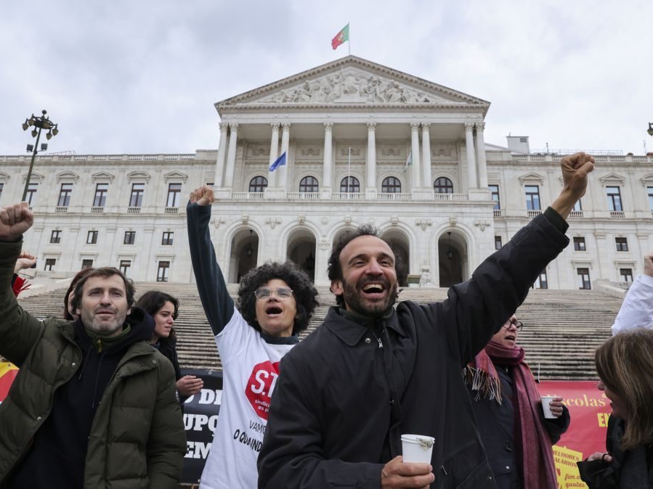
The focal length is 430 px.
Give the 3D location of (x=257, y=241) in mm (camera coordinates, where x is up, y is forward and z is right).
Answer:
(212, 34241, -5541)

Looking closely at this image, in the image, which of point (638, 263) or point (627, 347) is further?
point (638, 263)

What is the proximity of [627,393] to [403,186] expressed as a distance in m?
32.0

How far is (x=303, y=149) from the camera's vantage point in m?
34.5

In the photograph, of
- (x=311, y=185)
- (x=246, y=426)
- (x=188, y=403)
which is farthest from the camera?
(x=311, y=185)

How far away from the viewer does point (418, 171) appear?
98.9ft

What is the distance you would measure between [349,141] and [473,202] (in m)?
11.1

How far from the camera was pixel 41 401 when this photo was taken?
2.28 metres

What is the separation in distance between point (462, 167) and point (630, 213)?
534 inches

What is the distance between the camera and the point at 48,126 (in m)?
16.5

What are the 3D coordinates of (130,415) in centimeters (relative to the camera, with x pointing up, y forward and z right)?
(-95, 237, -109)

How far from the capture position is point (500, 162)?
115 ft

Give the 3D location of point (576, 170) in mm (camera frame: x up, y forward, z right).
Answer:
(323, 1851, 1084)

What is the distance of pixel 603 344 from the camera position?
2.17 metres

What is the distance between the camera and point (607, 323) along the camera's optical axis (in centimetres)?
1327

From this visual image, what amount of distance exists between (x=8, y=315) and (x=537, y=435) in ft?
10.7

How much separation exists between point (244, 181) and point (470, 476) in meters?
34.0

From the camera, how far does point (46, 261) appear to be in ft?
111

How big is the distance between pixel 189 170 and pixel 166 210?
3.92 m

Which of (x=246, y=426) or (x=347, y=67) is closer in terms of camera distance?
(x=246, y=426)

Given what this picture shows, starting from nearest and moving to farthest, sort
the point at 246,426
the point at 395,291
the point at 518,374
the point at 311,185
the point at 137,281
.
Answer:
the point at 395,291, the point at 246,426, the point at 518,374, the point at 137,281, the point at 311,185

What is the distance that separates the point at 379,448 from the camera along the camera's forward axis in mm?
1562
